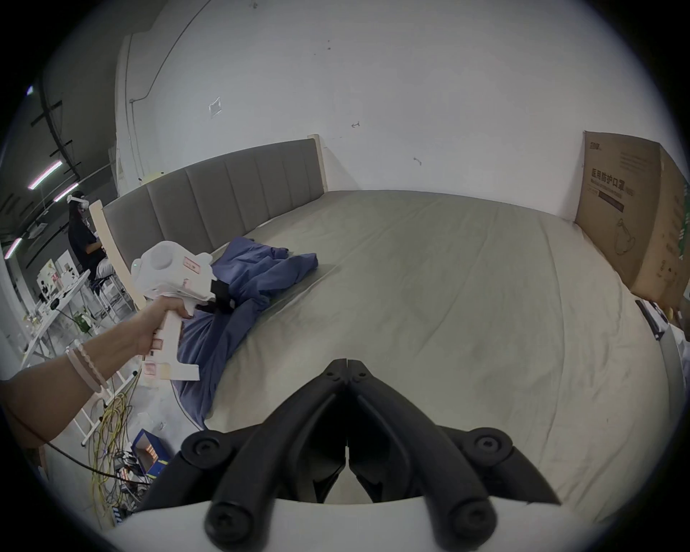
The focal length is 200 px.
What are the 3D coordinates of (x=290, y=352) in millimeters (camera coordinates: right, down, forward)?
(-80, 114, 287)

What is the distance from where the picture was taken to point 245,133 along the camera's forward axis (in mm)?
1273

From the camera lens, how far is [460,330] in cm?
27.3

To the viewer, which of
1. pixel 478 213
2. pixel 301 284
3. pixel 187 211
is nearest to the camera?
pixel 301 284

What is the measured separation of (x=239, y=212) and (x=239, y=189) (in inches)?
3.76

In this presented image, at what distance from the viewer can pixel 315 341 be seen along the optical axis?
300 mm

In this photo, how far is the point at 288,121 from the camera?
1082 millimetres

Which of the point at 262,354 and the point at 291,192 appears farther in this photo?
the point at 291,192

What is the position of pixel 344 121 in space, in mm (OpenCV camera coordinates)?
(1, -879, 945)

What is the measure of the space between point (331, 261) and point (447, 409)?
1.263 ft

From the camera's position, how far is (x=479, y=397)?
0.607ft

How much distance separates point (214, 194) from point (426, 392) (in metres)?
0.857

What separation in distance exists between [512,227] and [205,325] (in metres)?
0.910

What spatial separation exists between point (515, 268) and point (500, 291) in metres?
0.115

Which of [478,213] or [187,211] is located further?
[478,213]

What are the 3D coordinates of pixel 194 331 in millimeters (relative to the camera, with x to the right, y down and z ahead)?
(-297, 109, 325)

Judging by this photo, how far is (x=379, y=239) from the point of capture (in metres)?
0.546

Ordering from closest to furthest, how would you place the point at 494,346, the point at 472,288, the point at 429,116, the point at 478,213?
1. the point at 494,346
2. the point at 472,288
3. the point at 478,213
4. the point at 429,116

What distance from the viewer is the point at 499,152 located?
66.0 cm

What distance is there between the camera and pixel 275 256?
506 mm

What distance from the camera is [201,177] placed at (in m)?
0.571

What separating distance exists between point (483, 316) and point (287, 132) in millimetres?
1483
